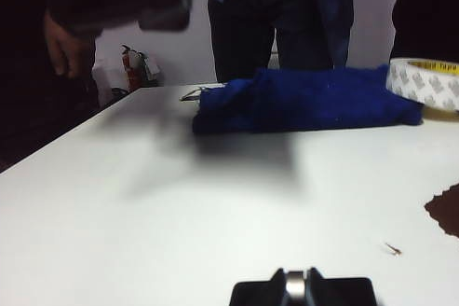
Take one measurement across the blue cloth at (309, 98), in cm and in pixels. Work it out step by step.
Physical size: about 20.3 cm
Endpoints: (200, 102), (398, 96)
Size in the image = sqrt((398 - 200)^2 + (102 - 96)^2) = 198 px
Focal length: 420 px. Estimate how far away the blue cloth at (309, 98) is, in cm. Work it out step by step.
Depth = focal length * physical size / size in the image = 420 * 20.3 / 198 = 43.1 cm
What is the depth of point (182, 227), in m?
0.236
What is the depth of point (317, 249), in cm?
21.1
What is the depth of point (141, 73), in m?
2.748
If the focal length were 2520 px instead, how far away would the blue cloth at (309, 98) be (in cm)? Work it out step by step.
Depth = focal length * physical size / size in the image = 2520 * 20.3 / 198 = 258.4 cm
